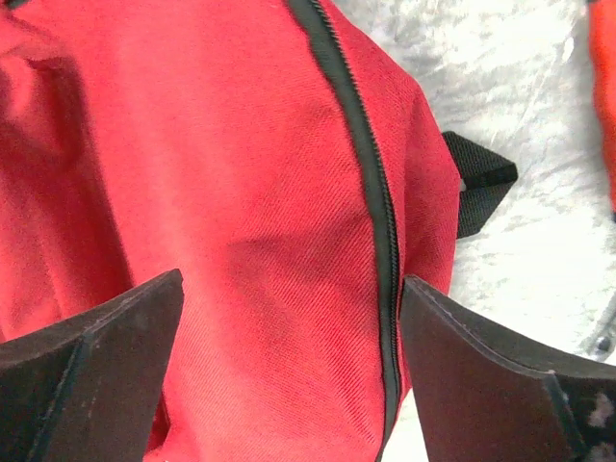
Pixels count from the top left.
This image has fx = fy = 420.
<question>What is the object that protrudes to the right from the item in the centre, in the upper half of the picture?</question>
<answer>A black strap-like loop or tab</answer>
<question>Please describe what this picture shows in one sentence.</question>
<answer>Two dark gripper fingers are positioned over a red fabric item with a black zipper-like strip, which lies on a mottled light grey surface.</answer>
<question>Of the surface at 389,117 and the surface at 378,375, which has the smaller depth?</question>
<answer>The surface at 389,117</answer>
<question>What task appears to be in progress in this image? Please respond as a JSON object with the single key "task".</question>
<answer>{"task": "handling a red fabric item with a gripper"}</answer>
